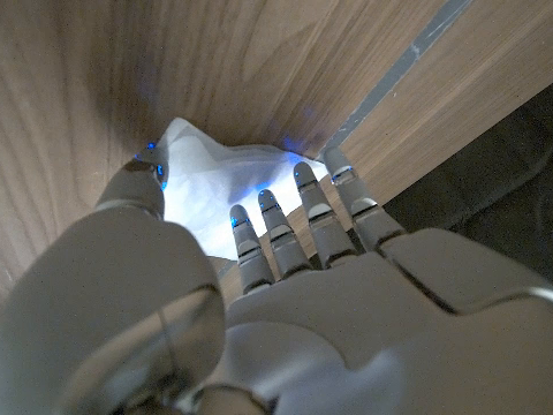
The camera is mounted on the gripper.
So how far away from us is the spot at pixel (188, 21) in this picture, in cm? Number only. 9.4
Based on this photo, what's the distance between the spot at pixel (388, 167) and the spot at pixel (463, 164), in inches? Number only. 6.2
